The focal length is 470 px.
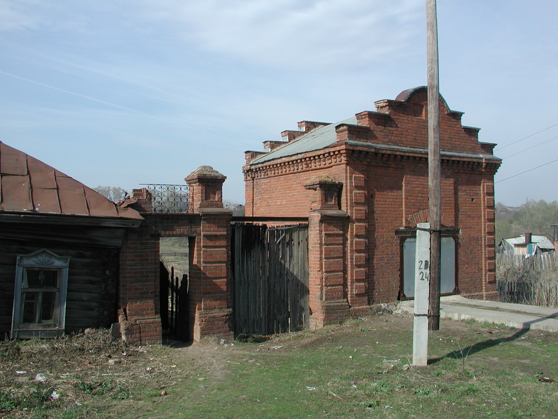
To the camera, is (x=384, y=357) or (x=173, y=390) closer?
(x=173, y=390)

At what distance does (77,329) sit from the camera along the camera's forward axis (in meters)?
8.17

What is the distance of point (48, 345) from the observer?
24.9 ft

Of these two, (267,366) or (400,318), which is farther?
(400,318)

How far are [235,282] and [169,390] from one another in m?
4.08

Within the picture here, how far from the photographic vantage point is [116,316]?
859 cm

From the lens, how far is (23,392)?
18.7 feet

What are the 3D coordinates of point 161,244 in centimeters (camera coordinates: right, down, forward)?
(-918, 278, 3709)

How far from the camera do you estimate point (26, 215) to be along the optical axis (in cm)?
744

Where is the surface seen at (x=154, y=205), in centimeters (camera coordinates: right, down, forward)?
(-251, -9, 951)

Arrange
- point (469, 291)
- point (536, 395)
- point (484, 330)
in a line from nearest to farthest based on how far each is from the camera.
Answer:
point (536, 395) < point (484, 330) < point (469, 291)

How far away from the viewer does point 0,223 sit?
7.48 metres

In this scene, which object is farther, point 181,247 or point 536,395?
point 181,247

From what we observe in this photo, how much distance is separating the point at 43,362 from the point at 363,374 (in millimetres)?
4746

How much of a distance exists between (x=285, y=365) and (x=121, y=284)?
129 inches

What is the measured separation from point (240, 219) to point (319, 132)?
642 centimetres

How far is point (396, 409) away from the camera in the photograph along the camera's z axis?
5512 millimetres

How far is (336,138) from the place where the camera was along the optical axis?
12570 mm

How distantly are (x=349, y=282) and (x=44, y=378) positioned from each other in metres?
6.88

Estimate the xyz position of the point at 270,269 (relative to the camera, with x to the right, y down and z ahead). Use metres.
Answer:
(-0.19, 1.37, 10.87)

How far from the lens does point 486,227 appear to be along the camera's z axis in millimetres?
13812

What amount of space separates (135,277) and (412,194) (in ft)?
24.0

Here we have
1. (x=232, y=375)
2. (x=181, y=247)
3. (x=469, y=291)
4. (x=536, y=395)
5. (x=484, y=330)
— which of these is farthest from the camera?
(x=181, y=247)
